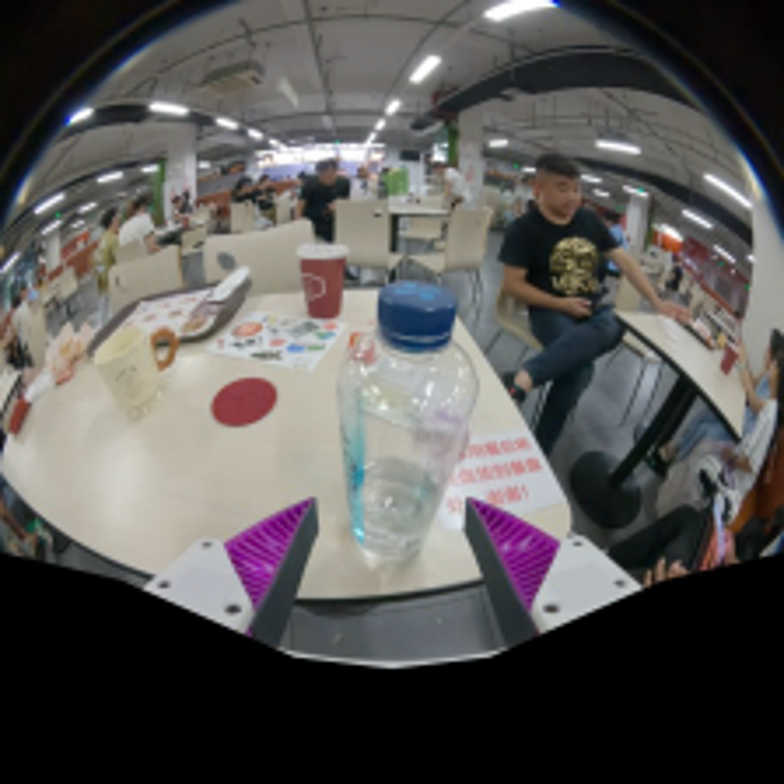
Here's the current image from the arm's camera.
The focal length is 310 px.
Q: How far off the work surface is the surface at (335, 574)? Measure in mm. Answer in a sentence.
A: Relative to the work surface, the height of the surface at (335, 574) is 0 millimeters.
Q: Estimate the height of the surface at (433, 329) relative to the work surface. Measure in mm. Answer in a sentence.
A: The surface at (433, 329) is 197 millimeters above the work surface.
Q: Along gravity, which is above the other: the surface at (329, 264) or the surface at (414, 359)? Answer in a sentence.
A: The one that's higher is the surface at (414, 359).
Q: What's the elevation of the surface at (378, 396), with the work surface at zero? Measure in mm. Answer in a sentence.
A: Relative to the work surface, the height of the surface at (378, 396) is 172 millimeters.
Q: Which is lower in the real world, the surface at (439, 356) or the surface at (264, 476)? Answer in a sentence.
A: Of the surface at (439, 356) and the surface at (264, 476), the surface at (264, 476) is lower.
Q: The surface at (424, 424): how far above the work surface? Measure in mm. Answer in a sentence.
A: The surface at (424, 424) is 166 millimeters above the work surface.
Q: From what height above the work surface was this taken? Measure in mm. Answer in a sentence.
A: The camera is 248 millimeters above the work surface.
